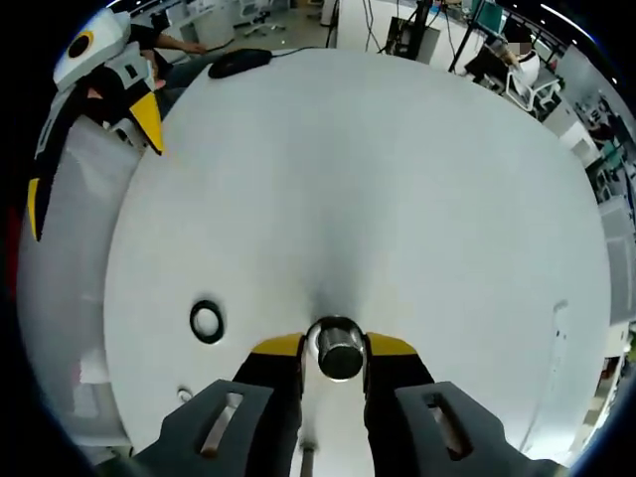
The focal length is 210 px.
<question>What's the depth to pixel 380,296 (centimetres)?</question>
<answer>14.6</answer>
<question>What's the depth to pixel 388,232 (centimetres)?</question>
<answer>16.1</answer>
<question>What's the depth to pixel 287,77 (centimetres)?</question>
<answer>22.9</answer>
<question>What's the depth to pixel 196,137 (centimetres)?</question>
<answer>19.3</answer>
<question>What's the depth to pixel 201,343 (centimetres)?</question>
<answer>13.1</answer>
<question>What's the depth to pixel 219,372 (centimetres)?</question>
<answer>12.5</answer>
